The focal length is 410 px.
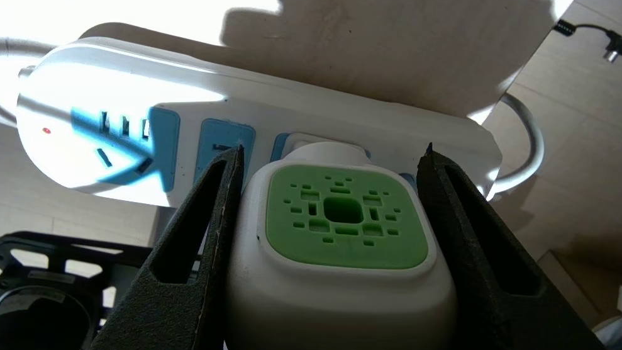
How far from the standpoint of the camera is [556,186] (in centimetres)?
114.4

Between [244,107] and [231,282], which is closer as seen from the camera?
[231,282]

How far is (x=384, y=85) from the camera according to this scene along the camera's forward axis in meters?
0.183

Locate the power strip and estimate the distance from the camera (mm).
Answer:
[245, 109], 154 mm

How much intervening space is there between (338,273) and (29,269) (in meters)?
0.426

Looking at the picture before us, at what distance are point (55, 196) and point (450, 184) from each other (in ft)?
4.083

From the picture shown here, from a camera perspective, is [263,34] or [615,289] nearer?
[263,34]

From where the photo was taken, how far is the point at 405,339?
0.076m

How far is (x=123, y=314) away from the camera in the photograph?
0.070 meters

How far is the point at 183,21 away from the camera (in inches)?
6.45

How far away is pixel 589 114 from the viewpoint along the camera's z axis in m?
1.030

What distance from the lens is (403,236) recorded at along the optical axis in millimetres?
87

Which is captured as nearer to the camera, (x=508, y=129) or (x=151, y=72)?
(x=151, y=72)

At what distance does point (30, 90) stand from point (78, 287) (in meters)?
0.310

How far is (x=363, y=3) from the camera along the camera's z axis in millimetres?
165

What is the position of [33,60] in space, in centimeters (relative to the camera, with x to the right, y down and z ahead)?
(-11.7, -4.8, 16.7)

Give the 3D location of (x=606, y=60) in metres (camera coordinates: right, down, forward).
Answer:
(0.676, -0.261, 0.953)

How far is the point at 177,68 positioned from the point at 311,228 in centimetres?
9.7
